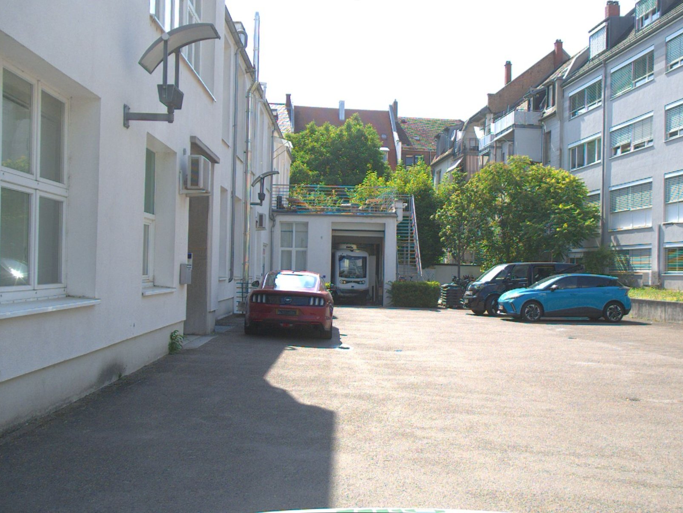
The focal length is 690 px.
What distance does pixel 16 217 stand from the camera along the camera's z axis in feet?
23.2

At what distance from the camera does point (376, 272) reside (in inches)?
1410

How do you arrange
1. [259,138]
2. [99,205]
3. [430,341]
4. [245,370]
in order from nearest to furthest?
1. [99,205]
2. [245,370]
3. [430,341]
4. [259,138]

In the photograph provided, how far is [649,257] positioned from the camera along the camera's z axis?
3337cm

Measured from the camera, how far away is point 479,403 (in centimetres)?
787

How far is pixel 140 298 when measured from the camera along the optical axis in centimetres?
924

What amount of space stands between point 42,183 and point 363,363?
6.01m

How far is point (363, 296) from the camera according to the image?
109 ft

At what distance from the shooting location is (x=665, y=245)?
105ft

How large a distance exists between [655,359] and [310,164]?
168 ft

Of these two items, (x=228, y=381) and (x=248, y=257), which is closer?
(x=228, y=381)

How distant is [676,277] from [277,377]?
26.9 meters

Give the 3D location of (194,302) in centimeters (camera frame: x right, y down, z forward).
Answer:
(-304, 91, 1432)

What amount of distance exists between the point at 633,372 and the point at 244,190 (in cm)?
1491

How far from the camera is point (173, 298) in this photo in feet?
36.2

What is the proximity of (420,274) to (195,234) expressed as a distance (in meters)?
21.9

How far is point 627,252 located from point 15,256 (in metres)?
33.6

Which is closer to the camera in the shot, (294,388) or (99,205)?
(99,205)

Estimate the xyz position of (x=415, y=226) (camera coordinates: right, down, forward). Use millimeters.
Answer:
(4083, -1571, 38197)

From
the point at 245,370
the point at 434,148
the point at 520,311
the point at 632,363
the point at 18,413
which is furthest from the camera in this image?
the point at 434,148

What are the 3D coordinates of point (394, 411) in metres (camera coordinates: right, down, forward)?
(0.56, 1.56, 7.30)

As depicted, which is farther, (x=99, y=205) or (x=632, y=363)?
(x=632, y=363)

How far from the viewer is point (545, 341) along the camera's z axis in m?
15.5
